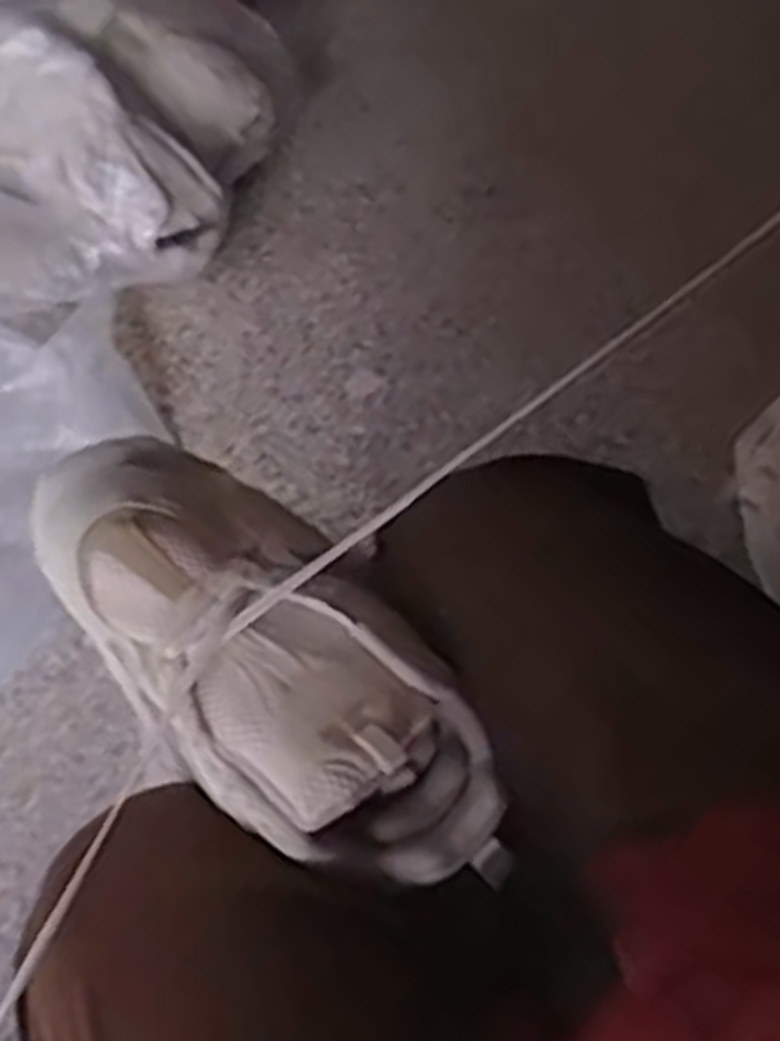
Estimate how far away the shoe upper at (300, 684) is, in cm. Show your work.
Opposite edges: (79, 451), (496, 887)
True span ≈ 26.2 cm
Span in pixels = √((496 - 79)² + (887 - 451)²) = 603 px
Focal length ≈ 1150 px
Distance = focal length × true span / span in pixels = 1150 × 26.2 / 603 = 50.0 cm
